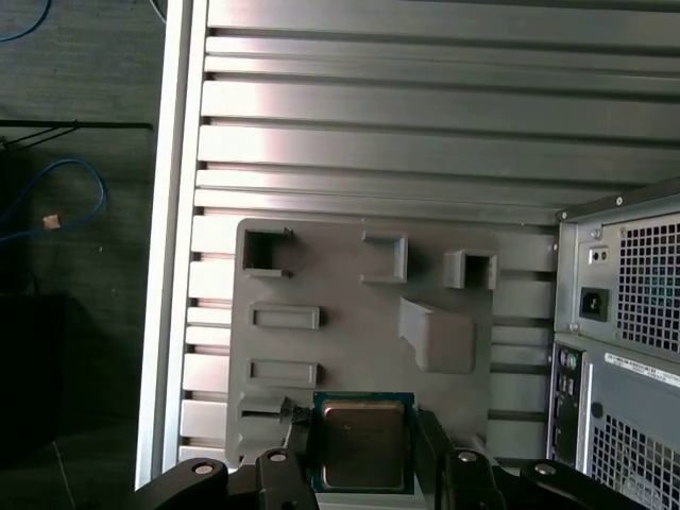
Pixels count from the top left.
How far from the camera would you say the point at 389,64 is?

364 mm.

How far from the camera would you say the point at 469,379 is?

348 mm.

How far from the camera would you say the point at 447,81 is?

362 mm.

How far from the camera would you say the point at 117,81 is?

1249 mm.

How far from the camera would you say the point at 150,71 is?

1245 mm.

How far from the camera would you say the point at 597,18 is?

361 mm.

